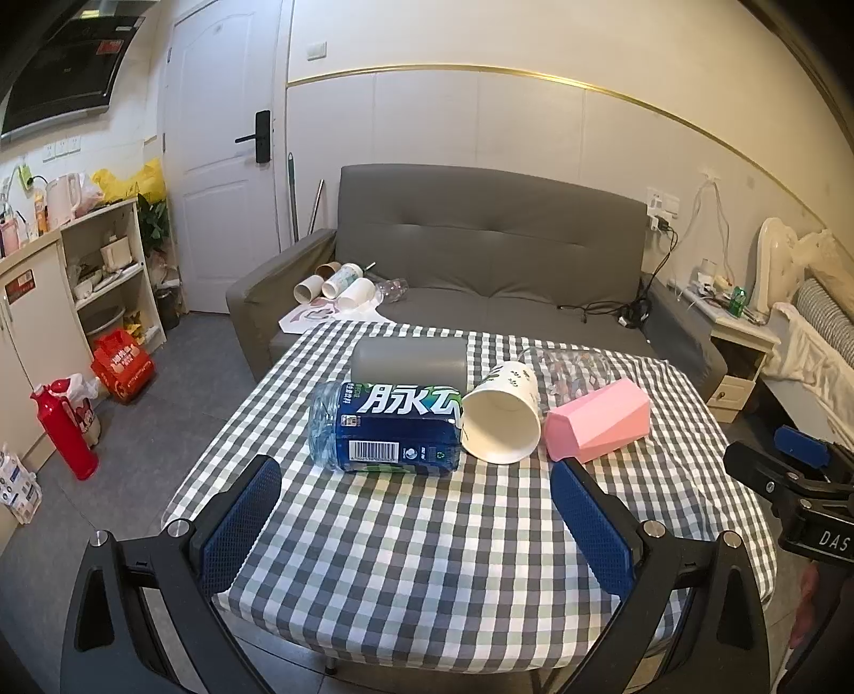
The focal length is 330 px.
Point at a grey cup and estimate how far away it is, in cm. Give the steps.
Pixel: (409, 363)
Opposite edges: (352, 353), (467, 366)
Size in pixels = sqrt((467 - 352)^2 + (366 - 353)^2) = 116 px
Real size ≈ 10.1 cm
Depth = focal length * real size / size in pixels = 330 * 10.1 / 116 = 28.7 cm
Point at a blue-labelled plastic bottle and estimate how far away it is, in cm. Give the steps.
Pixel: (387, 427)
Opposite edges: (307, 425), (460, 431)
Size in pixels = sqrt((460 - 307)^2 + (431 - 425)^2) = 153 px
Real size ≈ 10.7 cm
Depth = focal length * real size / size in pixels = 330 * 10.7 / 153 = 23.1 cm
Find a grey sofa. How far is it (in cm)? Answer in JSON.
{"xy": [481, 251], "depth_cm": 108.0}
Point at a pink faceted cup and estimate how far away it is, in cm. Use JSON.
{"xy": [601, 422], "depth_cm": 24.0}
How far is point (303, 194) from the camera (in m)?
1.214
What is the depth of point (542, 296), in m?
1.088
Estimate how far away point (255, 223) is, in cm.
133.1
